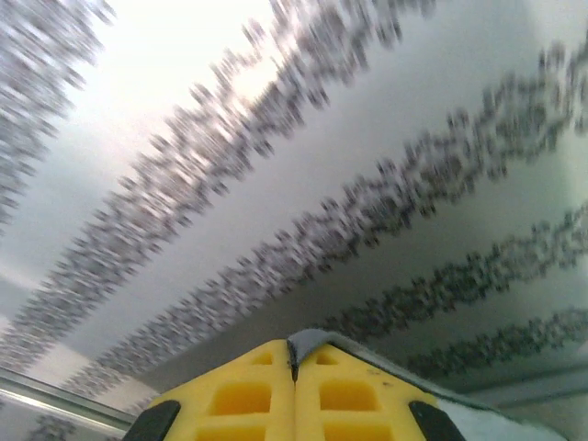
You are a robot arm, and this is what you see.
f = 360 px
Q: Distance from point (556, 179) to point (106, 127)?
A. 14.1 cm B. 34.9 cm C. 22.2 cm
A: B
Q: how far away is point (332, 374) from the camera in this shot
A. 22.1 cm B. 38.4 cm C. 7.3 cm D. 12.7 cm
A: C
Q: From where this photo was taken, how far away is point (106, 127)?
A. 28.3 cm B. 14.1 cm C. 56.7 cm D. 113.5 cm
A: A
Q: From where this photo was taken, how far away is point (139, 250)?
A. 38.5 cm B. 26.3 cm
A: A
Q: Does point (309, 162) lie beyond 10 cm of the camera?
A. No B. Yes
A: B
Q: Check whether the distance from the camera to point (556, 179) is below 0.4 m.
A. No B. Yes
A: B
